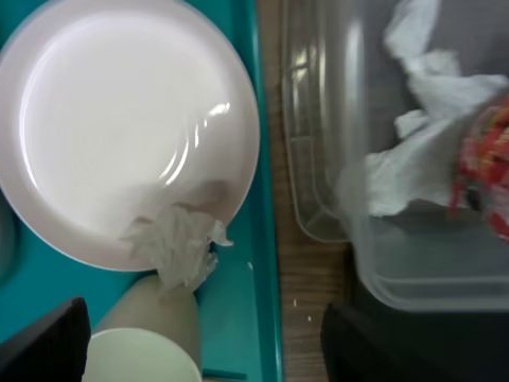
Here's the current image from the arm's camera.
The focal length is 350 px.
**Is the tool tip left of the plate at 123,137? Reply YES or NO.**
NO

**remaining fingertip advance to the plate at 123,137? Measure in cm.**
Approximately 16.6 cm.

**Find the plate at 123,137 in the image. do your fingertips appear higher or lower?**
The fingertips are lower in the image.

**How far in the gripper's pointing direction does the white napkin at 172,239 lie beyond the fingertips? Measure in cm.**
13.3 cm from the fingertips.

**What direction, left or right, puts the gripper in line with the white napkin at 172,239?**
The answer is left.

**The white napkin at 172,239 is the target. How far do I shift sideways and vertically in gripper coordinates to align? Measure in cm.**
Shift 2.3 cm left and 6.1 cm down.

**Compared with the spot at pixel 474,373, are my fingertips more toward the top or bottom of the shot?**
The fingertips are closer to the top edge than the spot at pixel 474,373.

